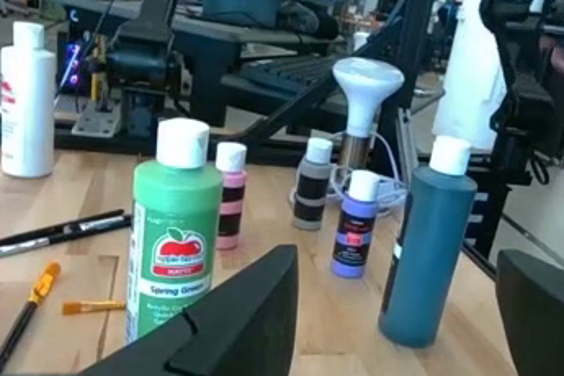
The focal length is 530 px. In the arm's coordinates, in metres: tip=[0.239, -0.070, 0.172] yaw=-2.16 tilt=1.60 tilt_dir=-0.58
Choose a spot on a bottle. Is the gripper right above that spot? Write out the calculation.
Bottle: pixel (177, 188)
Spot straight below the gripper: below the image
Offset right in the image ≈ -0.097 m
Offset up in the image ≈ 0.177 m
Image right, in the arm's axes = (cos(yaw), sin(yaw)) = (cos(-2.16), sin(-2.16)) = (-0.556, -0.831)
Image up, in the arm's axes = (-sin(yaw), cos(yaw)) = (0.831, -0.556)
Move = offset right × image right + offset up × image up = -0.097 × (-0.556, -0.831) + 0.177 × (0.831, -0.556) = (0.201, -0.018) m
Goal = tip + move = (0.239, -0.070) + (0.201, -0.018) = (0.440, -0.088) m
Length of the move = √(0.201² + (-0.018)²) = 0.202 m
Lined up (within 0.02 m)? 0.202 ≥ 0.02, so no
